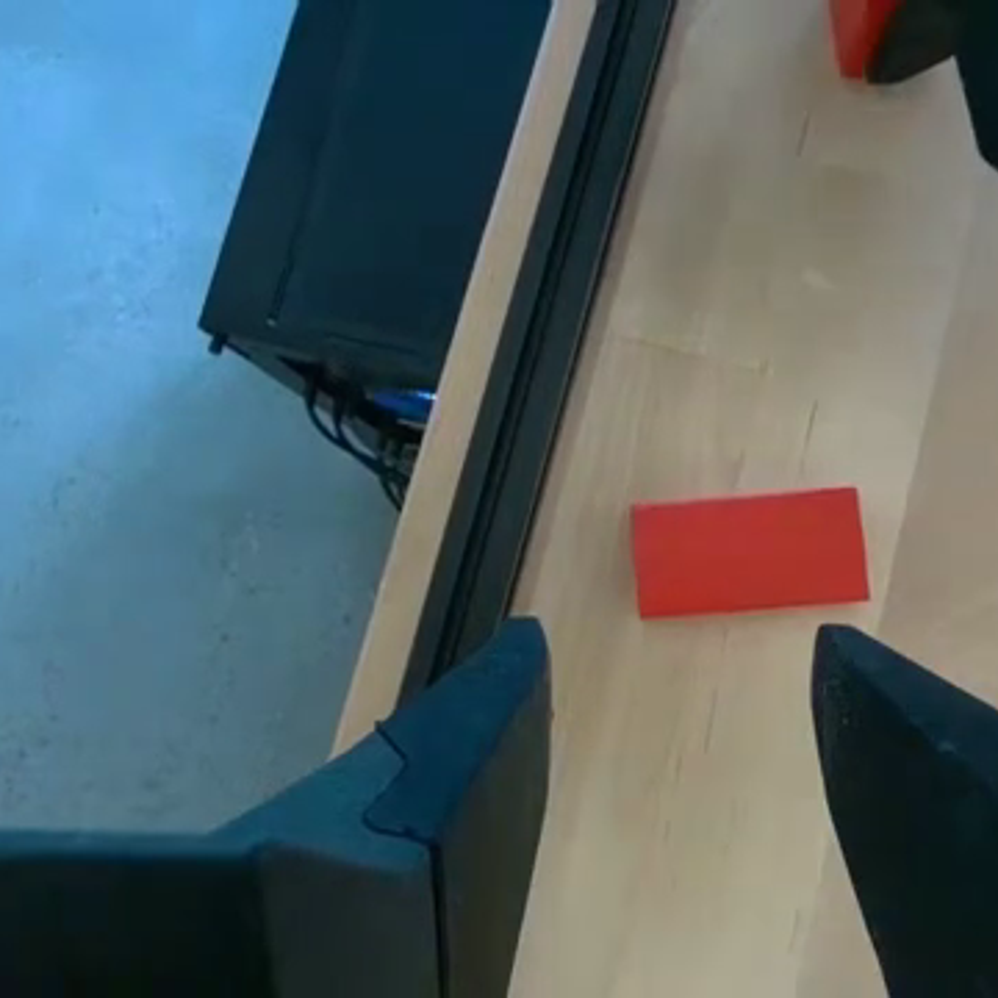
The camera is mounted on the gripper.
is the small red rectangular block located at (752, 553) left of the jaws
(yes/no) No
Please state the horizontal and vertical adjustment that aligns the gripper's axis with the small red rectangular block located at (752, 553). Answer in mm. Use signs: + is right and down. [28, 36]
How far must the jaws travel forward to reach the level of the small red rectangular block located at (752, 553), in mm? 122
